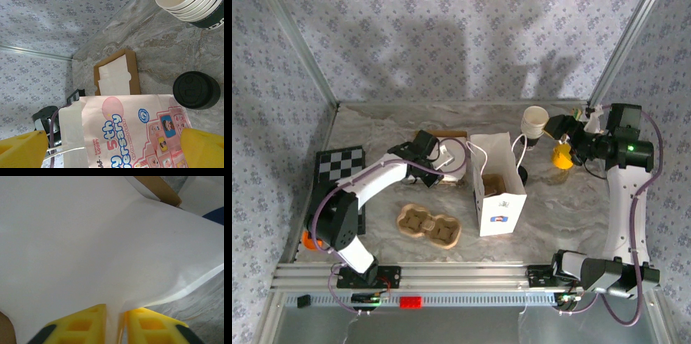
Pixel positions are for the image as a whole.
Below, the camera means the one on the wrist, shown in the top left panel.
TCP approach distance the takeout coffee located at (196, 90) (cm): 19.5
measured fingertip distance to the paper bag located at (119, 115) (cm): 13.8
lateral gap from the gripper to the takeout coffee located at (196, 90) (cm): right 18.5
